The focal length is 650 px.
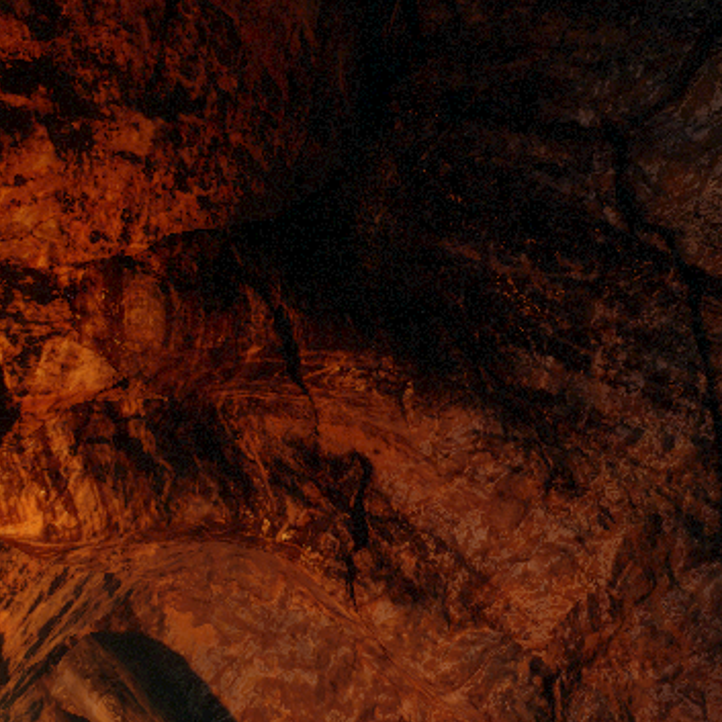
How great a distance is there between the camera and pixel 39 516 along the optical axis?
301 centimetres

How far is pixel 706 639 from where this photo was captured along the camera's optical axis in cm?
323

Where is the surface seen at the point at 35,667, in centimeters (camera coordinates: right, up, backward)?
(-192, -177, -408)

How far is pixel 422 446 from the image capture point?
3.55 meters

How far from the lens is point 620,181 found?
3.25 m

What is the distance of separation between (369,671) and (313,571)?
29.6 inches

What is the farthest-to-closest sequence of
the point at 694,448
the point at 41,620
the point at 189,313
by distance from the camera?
the point at 41,620 → the point at 694,448 → the point at 189,313

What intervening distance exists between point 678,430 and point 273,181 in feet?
7.61

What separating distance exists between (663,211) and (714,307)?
52cm

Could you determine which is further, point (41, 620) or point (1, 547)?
point (41, 620)

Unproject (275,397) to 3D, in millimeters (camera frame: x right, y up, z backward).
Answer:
(-466, -176, -3573)

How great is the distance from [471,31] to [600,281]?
4.79 feet

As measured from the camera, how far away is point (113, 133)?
2.21 meters

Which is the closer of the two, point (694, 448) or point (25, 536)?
point (25, 536)

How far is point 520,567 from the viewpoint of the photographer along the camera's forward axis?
11.5ft

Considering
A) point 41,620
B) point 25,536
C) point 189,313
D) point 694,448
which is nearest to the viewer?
point 189,313

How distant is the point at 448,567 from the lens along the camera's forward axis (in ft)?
12.0

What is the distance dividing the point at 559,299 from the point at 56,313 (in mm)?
2454

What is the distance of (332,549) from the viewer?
143 inches

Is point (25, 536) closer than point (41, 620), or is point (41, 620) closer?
point (25, 536)

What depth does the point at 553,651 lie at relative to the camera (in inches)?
137

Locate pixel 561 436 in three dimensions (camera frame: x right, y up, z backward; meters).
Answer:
(1.02, -0.36, -3.43)

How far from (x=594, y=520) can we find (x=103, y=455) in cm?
237
